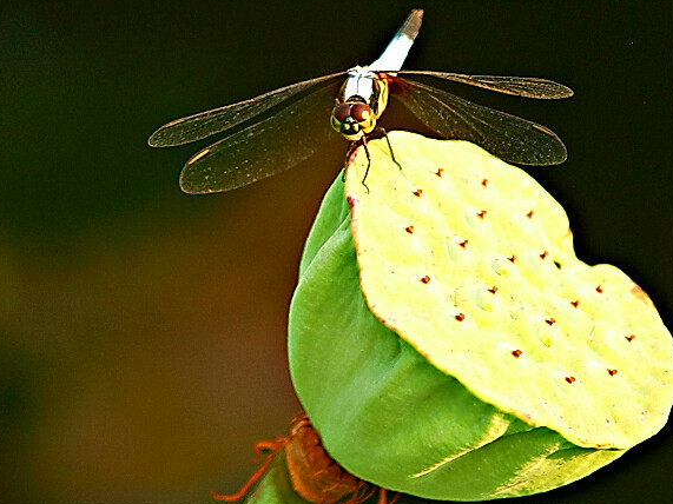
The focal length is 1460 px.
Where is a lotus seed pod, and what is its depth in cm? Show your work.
Position in the image: (467, 331)
Edges: (314, 223), (629, 446)
Span in pixels = √((629 − 314)² + (446 − 223)²) = 386 px
True span ≈ 5.8 cm
Distance = focal length × true span ÷ span in pixels = 1460 × 5.8 ÷ 386 = 21.9 cm
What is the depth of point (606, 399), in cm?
21.8
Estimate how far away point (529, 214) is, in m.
0.241
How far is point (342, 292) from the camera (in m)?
0.218
